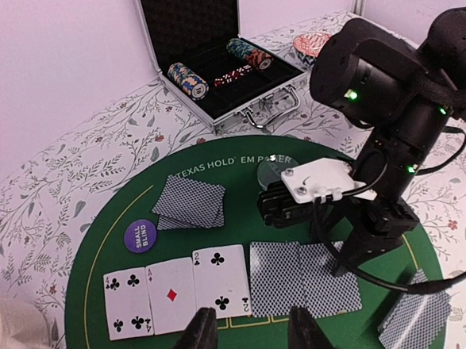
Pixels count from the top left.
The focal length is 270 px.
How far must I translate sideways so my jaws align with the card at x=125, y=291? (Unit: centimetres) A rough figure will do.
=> 15 centimetres to the left
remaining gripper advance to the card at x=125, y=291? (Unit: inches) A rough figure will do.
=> Approx. 5 inches
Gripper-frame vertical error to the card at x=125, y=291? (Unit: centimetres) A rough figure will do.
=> 15 centimetres down
